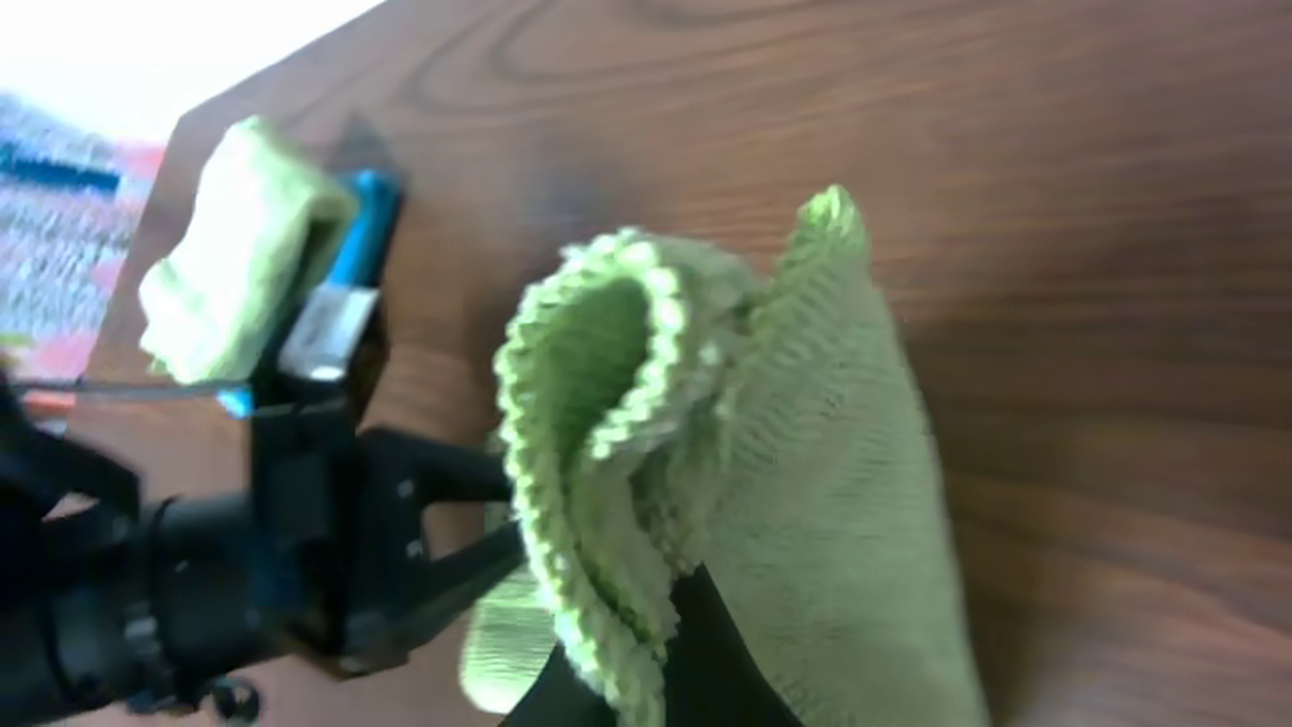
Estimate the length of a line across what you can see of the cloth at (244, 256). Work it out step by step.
Real size ~ 15.3 cm
Opposite edges: (176, 380), (301, 156)
Size in the image = sqrt((301 - 176)**2 + (380 - 156)**2) = 257 px
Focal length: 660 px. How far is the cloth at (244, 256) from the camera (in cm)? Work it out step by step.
Distance from the camera = focal length * real size / size in the image = 660 * 15.3 / 257 = 39.3 cm
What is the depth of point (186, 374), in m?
0.383
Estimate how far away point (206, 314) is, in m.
0.392
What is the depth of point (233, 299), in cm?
38.2
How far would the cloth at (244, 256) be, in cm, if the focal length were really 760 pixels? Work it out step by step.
Distance from the camera = focal length * real size / size in the image = 760 * 15.3 / 257 = 45.2 cm
